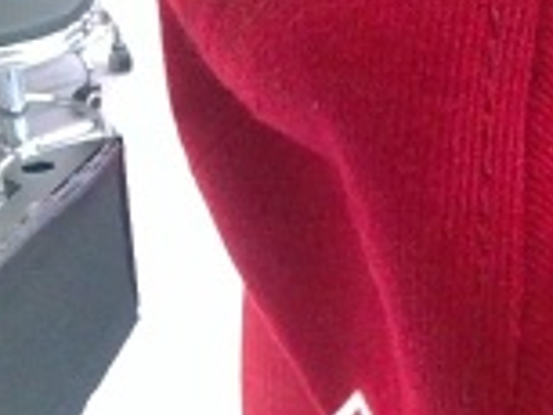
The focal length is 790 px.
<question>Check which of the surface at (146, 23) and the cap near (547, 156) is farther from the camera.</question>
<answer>surface at (146, 23)</answer>
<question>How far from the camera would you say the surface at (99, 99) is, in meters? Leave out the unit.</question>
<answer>1.807</answer>
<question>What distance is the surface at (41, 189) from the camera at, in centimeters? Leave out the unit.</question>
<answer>8.9</answer>
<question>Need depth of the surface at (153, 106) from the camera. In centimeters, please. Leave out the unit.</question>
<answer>182.6</answer>
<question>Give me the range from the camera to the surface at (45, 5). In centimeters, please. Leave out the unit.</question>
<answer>127.1</answer>
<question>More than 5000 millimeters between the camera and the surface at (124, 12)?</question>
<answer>no</answer>
